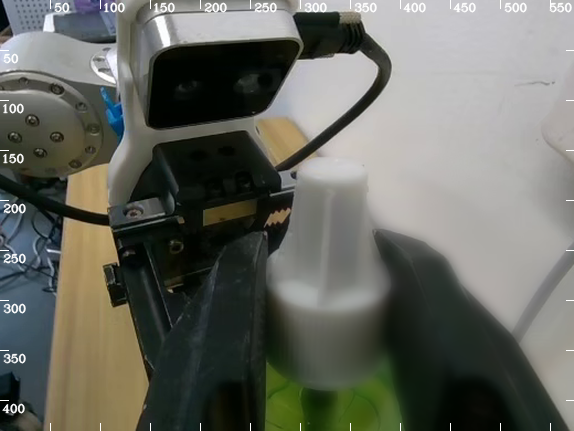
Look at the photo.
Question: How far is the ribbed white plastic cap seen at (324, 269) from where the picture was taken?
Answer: It's roughly 7.9 centimetres from the lens.

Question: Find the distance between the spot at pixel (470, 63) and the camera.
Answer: It's 28.4 centimetres away.

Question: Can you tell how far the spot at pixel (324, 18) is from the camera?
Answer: 13.1 centimetres, roughly.

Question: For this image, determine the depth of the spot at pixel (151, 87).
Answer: The camera is 11.0 centimetres from the spot at pixel (151, 87).

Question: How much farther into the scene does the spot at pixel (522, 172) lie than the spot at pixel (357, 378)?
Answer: About 17.6 centimetres further away.

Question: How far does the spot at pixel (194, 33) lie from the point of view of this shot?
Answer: Estimated at 9.9 centimetres.

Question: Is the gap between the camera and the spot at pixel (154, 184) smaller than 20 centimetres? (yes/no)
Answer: Yes.

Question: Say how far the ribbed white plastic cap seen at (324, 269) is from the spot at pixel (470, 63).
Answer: My estimate is 26.3 centimetres.

